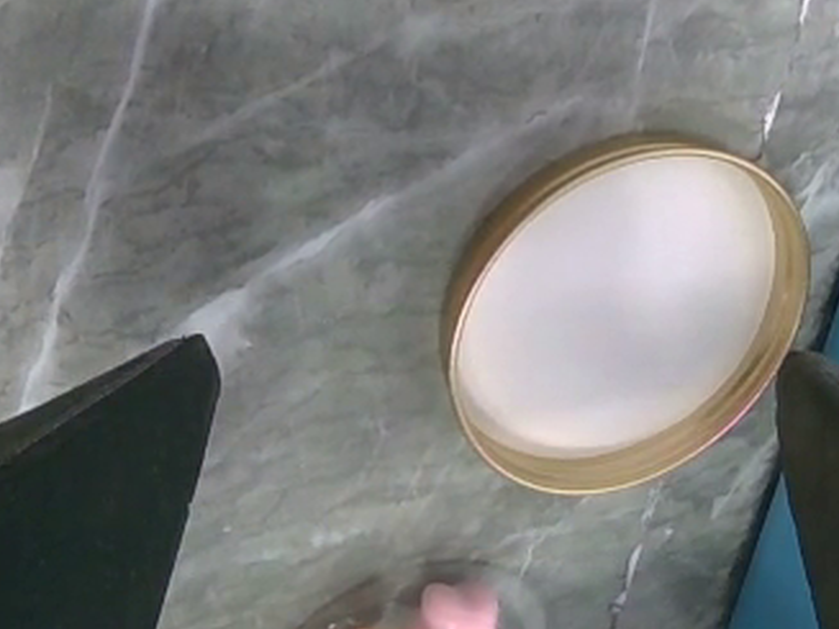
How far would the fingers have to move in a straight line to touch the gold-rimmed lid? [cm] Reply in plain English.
Estimated at 7.7 centimeters.
